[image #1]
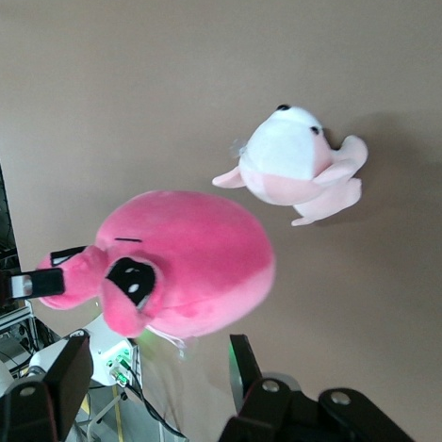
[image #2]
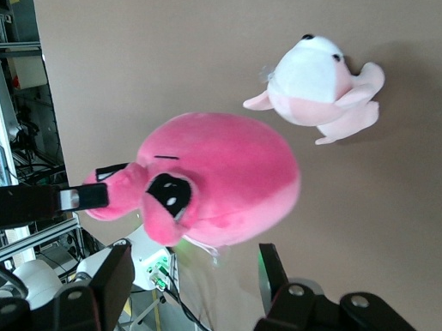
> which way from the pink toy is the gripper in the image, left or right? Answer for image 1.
left
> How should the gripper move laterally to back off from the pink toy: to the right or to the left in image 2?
left
